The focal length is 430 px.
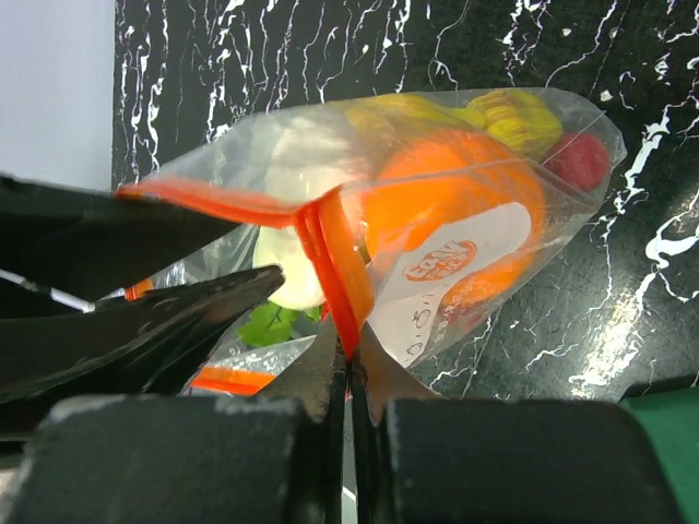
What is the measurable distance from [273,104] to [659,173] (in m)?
0.331

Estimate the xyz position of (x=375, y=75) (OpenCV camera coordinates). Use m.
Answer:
(0.018, -0.159, 0.354)

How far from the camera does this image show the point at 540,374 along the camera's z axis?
0.320 metres

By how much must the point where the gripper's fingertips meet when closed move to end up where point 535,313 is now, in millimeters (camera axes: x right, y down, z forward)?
(136, 15, 165)

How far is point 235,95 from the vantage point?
1.488ft

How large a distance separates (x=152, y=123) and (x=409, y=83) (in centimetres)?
37.3

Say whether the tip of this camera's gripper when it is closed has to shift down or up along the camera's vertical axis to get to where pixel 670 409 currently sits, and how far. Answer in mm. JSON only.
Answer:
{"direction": "down", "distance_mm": 68}

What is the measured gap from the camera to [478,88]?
306mm

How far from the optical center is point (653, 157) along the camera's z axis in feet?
0.841

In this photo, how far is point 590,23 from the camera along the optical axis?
0.862 ft

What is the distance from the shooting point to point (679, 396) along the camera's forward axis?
25.8 centimetres

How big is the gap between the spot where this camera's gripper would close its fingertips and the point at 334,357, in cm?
4.8

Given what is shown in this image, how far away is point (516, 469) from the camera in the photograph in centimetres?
3.1

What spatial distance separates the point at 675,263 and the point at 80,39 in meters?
0.733

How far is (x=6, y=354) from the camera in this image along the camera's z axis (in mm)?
98

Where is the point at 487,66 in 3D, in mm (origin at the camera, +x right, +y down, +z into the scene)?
(95, -143, 302)

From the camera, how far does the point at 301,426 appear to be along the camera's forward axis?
4.0 cm

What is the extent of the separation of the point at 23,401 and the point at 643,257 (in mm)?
316

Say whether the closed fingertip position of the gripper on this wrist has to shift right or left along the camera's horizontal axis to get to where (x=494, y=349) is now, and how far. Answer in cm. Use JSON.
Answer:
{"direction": "right", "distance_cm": 11.3}

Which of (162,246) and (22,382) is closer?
(22,382)

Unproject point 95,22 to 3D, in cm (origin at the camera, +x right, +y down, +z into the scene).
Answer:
(-35.7, -33.8, 58.4)

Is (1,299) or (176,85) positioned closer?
(1,299)

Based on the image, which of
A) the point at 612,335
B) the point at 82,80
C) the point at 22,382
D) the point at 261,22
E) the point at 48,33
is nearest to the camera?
the point at 22,382

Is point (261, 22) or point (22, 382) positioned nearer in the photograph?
point (22, 382)

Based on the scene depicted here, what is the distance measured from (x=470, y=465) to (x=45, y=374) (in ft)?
0.360

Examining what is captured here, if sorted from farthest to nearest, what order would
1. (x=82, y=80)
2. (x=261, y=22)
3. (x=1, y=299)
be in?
(x=82, y=80) > (x=261, y=22) > (x=1, y=299)

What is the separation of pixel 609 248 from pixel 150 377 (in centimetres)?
27.7
